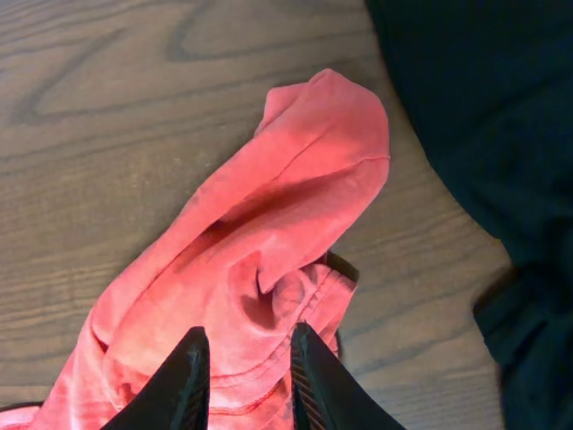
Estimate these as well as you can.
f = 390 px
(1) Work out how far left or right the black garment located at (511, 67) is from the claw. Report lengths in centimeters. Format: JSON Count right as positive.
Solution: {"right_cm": 16.0}
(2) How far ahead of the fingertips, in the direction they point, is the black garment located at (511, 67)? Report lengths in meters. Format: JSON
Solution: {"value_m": 0.179}
